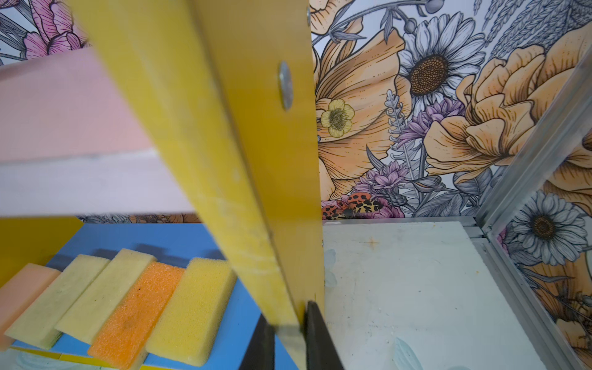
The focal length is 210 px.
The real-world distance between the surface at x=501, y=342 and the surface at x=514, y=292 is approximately 0.115 m.
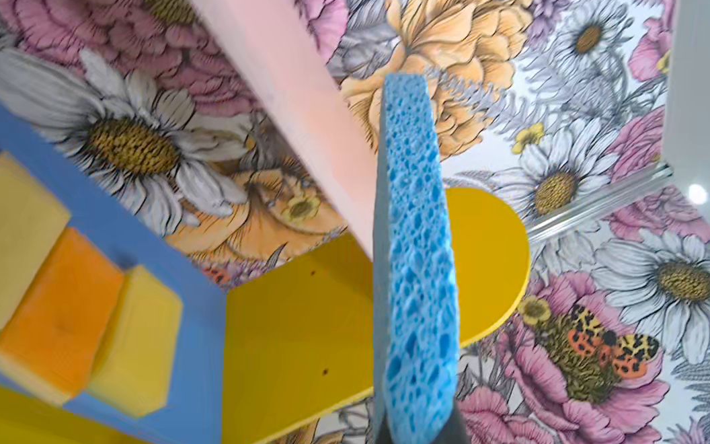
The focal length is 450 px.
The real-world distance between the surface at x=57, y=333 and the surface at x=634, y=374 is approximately 0.819 m.
